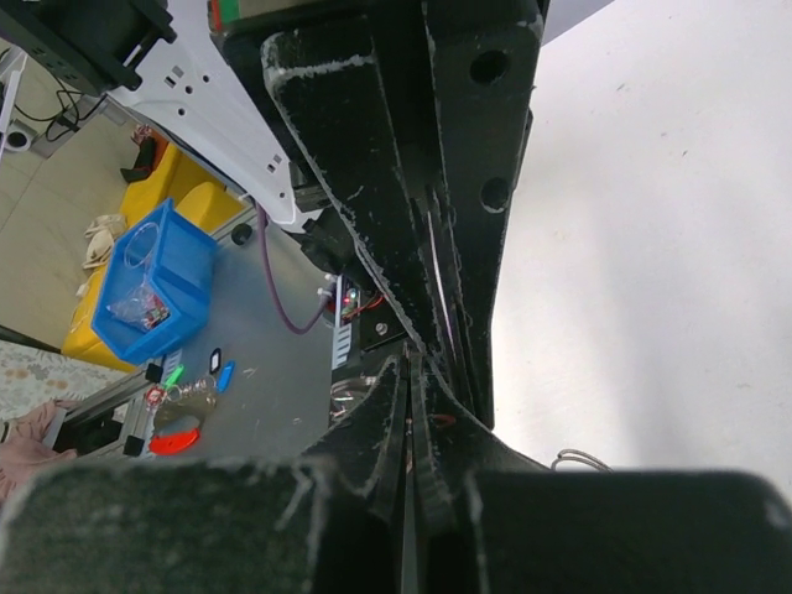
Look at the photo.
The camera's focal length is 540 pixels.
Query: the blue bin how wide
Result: About 24.4 cm.
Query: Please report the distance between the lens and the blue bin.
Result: About 87.2 cm.
